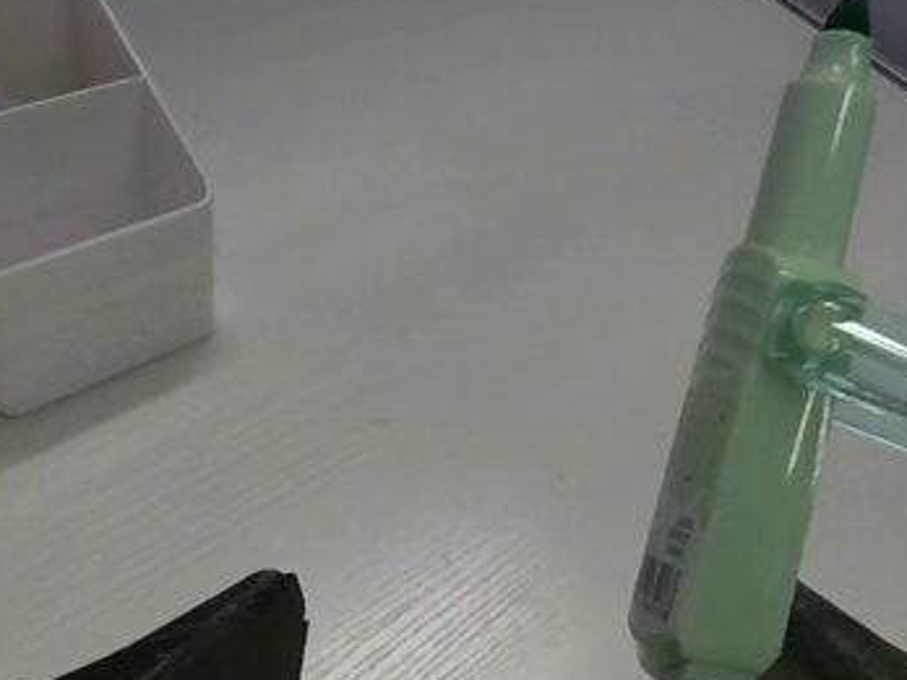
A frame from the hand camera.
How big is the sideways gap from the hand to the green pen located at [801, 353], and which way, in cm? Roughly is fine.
Best guess: 3 centimetres to the right.
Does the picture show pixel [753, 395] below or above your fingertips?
In the picture, pixel [753, 395] is above the fingertips.
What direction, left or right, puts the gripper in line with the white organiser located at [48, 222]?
I'm going with left.
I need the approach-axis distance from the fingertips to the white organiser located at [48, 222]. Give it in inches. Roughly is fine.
I'd say 9 inches.
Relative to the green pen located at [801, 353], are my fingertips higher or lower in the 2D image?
In the 2D image, the fingertips appear lower than the green pen located at [801, 353].
